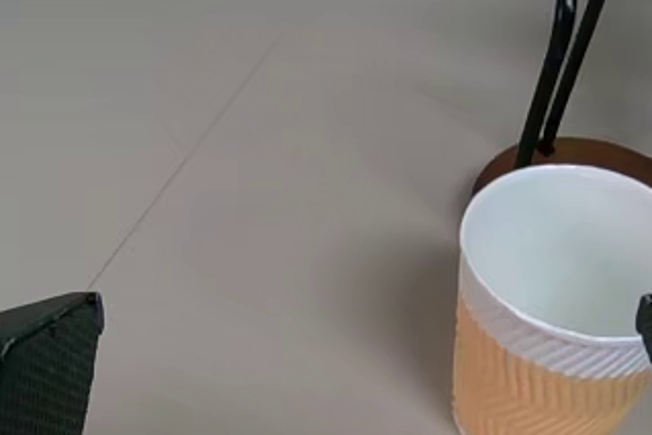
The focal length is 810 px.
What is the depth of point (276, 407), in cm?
29.7
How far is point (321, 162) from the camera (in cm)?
39.5
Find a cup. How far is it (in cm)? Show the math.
Pixel: (565, 246)
Edges: (461, 432), (638, 182)
Apparent span = √((638 − 461)² + (432 − 182)²) = 306 px
Actual span ≈ 10.1 cm
Distance = focal length × actual span ÷ apparent span = 810 × 10.1 ÷ 306 = 26.7 cm
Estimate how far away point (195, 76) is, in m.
0.449
